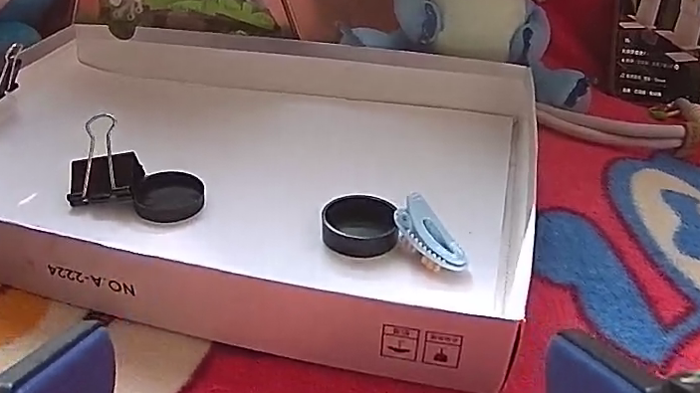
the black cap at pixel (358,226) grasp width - 32 mm
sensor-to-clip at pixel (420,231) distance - 304 mm
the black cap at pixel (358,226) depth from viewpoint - 321 mm
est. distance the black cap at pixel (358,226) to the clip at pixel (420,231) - 30 mm
